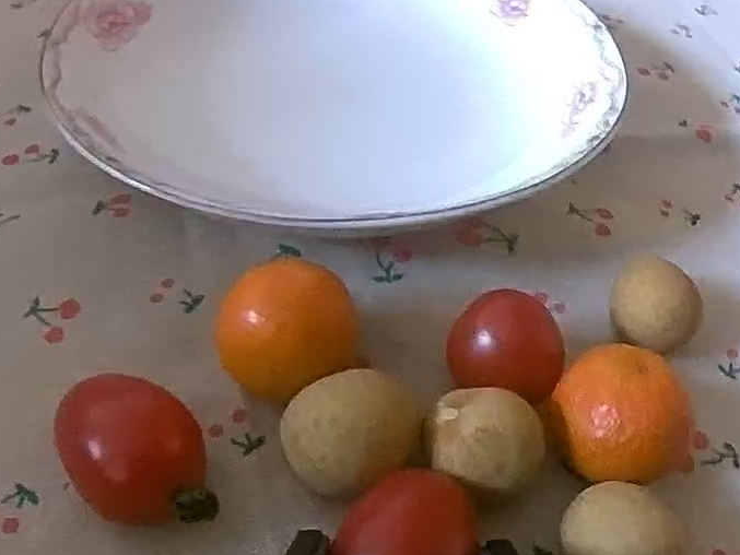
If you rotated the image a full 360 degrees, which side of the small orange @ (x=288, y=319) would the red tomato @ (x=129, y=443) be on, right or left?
Left.
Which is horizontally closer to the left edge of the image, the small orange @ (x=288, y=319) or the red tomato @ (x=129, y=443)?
The red tomato.
